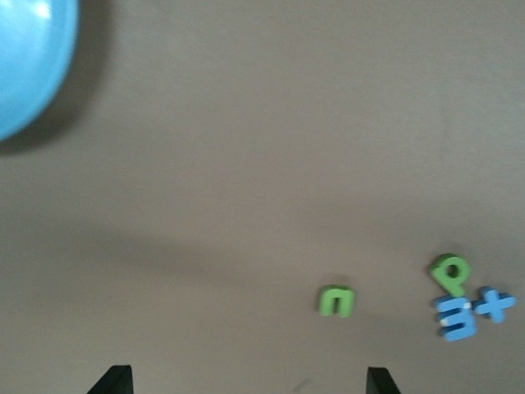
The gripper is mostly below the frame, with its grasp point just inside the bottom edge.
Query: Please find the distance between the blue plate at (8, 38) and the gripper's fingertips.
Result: approx 276 millimetres
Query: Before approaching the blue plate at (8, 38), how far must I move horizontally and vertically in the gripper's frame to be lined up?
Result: 167 millimetres to the left, 187 millimetres up
